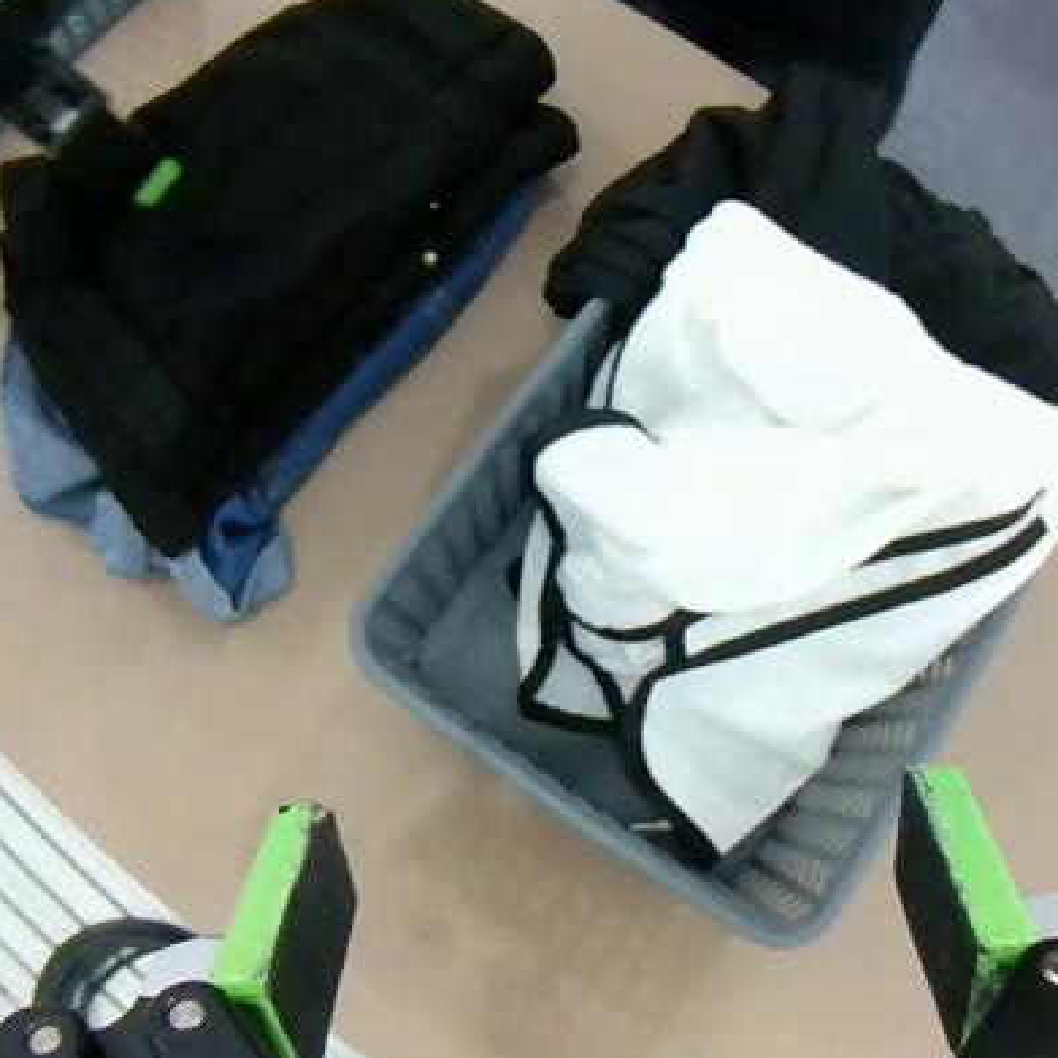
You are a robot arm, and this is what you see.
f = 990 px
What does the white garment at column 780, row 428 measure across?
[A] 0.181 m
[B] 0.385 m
[A] 0.181 m
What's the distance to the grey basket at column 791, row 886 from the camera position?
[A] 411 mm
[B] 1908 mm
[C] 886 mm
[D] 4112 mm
[A] 411 mm
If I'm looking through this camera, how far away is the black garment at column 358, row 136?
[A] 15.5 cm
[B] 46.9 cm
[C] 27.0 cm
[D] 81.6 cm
[B] 46.9 cm
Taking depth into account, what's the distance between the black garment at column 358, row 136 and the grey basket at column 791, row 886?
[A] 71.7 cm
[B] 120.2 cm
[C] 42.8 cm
[C] 42.8 cm
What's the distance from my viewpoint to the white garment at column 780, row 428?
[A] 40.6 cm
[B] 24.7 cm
[A] 40.6 cm
